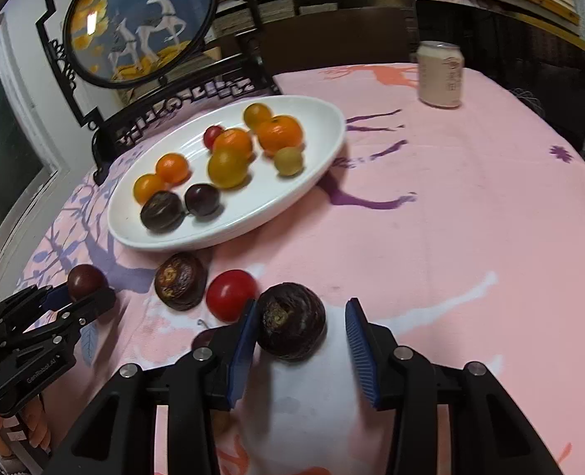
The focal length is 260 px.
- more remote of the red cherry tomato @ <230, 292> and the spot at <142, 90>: spot at <142, 90>
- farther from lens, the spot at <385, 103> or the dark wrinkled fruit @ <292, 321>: spot at <385, 103>
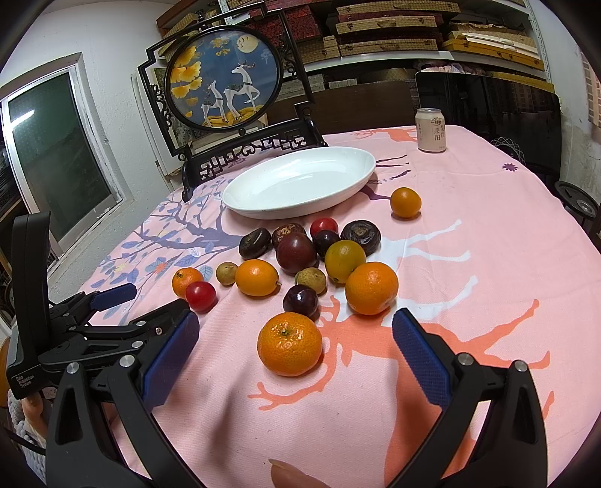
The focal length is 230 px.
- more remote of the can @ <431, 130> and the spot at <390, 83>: spot at <390, 83>
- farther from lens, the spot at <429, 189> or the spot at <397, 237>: spot at <429, 189>
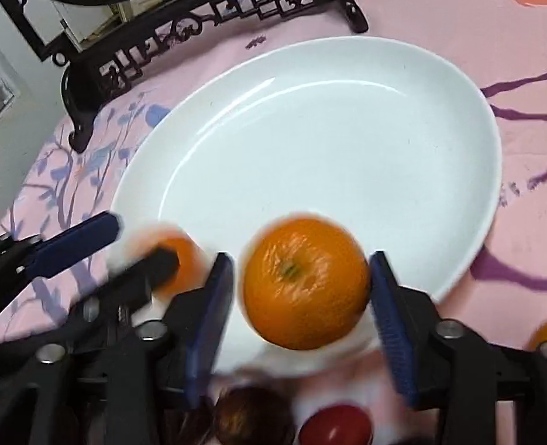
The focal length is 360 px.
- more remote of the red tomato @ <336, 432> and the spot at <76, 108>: spot at <76, 108>
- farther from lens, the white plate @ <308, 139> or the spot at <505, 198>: white plate @ <308, 139>
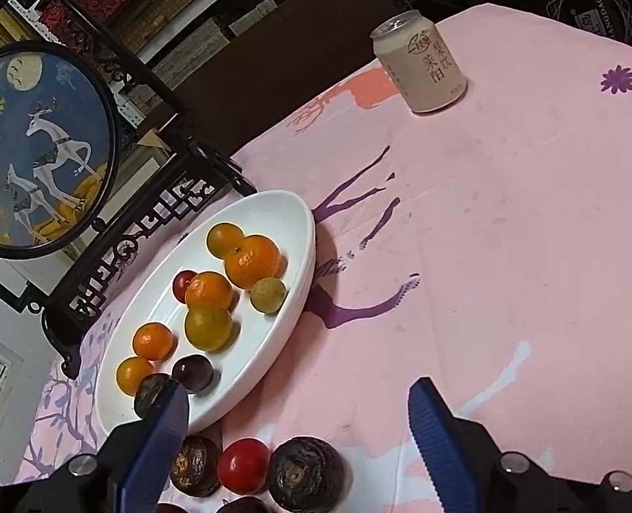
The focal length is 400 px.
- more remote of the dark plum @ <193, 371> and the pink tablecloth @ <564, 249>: dark plum
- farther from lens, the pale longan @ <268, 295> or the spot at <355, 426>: pale longan @ <268, 295>
